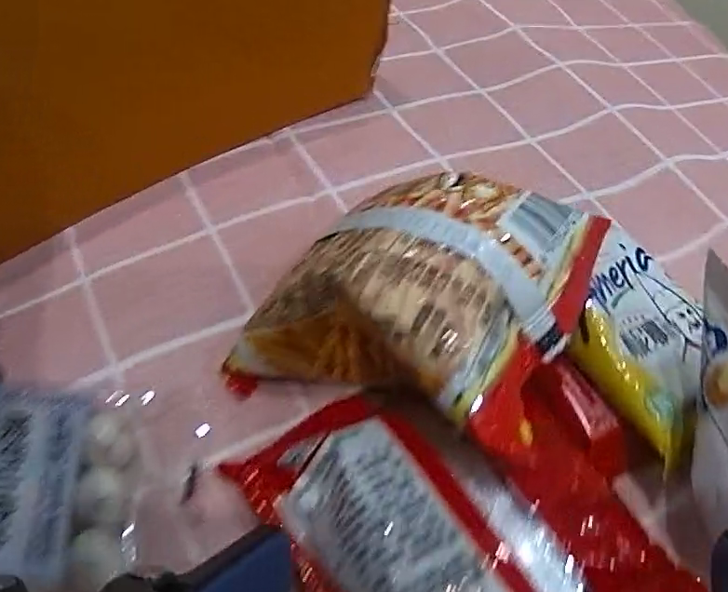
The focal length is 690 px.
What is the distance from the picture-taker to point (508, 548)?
146 mm

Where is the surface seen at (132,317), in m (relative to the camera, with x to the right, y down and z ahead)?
(-0.073, 0.005, 0.212)

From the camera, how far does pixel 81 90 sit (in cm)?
20.3

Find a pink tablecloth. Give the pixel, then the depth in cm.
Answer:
[561, 51], 33.6 cm

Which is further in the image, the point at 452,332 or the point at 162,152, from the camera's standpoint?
the point at 162,152

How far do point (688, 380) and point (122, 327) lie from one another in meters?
0.17

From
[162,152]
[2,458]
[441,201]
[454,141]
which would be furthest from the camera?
[454,141]

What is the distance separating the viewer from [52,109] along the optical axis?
0.656 feet

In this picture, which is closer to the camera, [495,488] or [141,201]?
[495,488]

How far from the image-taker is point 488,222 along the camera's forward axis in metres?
0.17

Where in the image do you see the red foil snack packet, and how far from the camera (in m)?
[476,563], 0.144 m

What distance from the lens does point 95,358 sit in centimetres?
20.2

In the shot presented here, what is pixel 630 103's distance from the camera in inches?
12.29

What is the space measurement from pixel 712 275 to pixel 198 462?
5.72 inches

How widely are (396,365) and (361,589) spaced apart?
53 millimetres

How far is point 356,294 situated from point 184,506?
73mm

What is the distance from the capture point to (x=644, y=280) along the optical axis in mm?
212

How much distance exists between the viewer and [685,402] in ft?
0.59

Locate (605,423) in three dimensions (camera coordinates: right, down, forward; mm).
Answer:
(67, 35, 184)
